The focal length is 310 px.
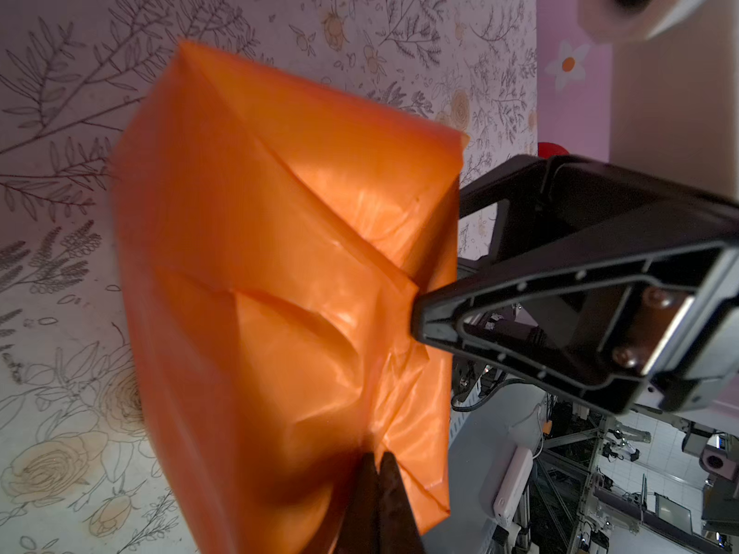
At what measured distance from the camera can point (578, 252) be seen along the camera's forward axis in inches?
3.30

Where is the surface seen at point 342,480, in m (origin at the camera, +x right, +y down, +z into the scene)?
(-0.007, 0.051, 0.082)

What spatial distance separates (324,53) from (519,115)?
341 mm

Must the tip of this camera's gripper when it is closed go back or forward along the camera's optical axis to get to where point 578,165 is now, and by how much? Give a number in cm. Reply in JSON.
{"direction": "forward", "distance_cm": 2.5}

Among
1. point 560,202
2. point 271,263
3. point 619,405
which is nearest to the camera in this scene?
point 271,263

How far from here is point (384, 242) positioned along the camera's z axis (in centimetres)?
8.0

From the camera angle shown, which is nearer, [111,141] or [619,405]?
[619,405]

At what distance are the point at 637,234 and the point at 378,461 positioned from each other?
0.303ft

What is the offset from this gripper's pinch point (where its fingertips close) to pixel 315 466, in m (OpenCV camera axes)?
(-0.017, -0.010, -0.017)

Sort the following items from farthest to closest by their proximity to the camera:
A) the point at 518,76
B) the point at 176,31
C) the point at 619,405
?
the point at 518,76, the point at 176,31, the point at 619,405

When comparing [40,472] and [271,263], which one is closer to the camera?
[271,263]

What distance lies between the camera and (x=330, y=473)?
79 millimetres

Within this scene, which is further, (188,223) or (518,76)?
(518,76)

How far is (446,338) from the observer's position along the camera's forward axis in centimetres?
9.5

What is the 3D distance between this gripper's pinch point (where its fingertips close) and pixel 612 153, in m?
0.132

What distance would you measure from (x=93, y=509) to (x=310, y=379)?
162 millimetres

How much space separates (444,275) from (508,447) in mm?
636

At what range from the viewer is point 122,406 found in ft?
0.499

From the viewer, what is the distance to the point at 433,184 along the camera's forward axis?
85 mm

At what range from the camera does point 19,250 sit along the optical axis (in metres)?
0.125

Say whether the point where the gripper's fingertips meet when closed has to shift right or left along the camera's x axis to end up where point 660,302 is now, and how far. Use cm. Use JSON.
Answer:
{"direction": "right", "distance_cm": 7.7}

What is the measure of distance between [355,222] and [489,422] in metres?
0.526

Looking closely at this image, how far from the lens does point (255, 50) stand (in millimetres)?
177

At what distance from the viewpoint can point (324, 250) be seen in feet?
0.224

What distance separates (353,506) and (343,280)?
0.160ft

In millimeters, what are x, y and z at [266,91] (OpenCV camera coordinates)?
(-20, -33, 62)

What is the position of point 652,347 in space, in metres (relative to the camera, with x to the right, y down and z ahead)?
(0.082, 0.019, 0.086)
